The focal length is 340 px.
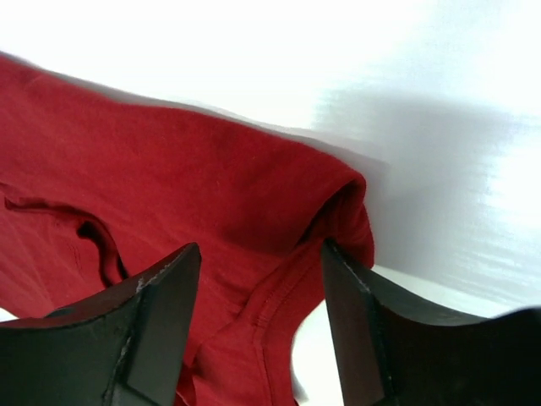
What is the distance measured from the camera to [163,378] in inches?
3.87

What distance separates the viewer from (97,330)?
0.205 feet

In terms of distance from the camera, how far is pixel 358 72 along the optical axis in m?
0.109

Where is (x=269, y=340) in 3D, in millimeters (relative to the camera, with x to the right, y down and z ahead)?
(-2, 82, 204)

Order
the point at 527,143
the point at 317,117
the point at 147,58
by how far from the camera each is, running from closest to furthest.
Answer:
1. the point at 527,143
2. the point at 317,117
3. the point at 147,58

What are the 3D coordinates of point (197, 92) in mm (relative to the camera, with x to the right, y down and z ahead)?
(-32, -48, 142)

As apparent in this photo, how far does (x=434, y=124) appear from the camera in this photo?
4.23 inches

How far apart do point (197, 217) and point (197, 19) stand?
0.290 feet

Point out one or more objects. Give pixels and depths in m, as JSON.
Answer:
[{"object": "dark red t-shirt", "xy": [169, 178], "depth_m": 0.167}]

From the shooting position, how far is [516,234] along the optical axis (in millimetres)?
113

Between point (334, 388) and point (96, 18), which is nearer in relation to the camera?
point (96, 18)

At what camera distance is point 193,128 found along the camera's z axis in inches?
5.85

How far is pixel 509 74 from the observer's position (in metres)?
0.092

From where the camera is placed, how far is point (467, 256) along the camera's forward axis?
12.4 cm

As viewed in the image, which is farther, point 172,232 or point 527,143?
point 172,232

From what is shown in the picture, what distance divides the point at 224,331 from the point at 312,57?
172mm

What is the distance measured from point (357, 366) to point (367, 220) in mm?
61

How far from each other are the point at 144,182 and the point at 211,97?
0.065 meters
